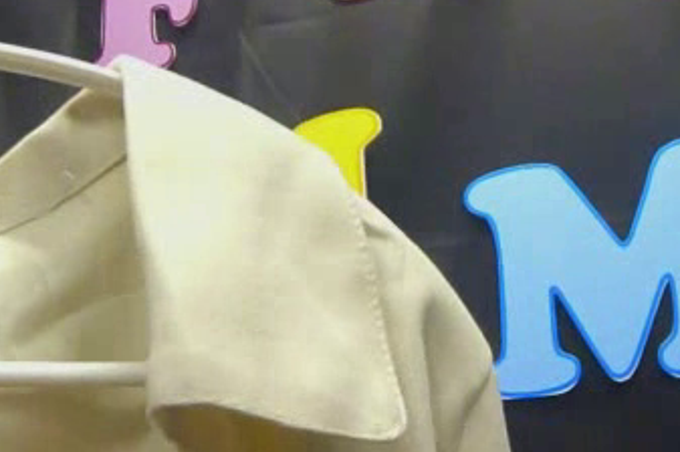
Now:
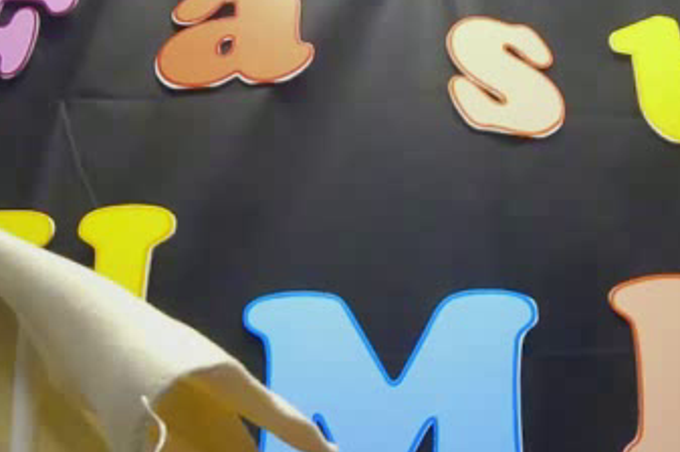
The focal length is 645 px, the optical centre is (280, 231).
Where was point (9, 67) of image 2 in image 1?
[180, 15]
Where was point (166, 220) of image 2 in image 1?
[371, 120]
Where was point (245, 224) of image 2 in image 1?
[446, 112]
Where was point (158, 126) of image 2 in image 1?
[340, 36]
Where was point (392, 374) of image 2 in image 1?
[620, 235]
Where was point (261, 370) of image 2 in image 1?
[490, 250]
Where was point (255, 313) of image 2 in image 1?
[475, 195]
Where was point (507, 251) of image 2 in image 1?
out of view
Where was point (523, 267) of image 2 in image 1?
out of view
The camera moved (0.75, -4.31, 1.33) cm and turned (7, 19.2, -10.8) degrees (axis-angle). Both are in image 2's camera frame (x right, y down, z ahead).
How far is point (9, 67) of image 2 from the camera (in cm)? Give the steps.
Match in image 1: (180, 15)
Lens distortion: too large to triangulate
Depth by eye ≈ 90.0 cm
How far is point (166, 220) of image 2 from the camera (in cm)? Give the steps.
Match in image 1: (371, 120)
Lens distortion: too large to triangulate
Depth by eye ≈ 78.8 cm
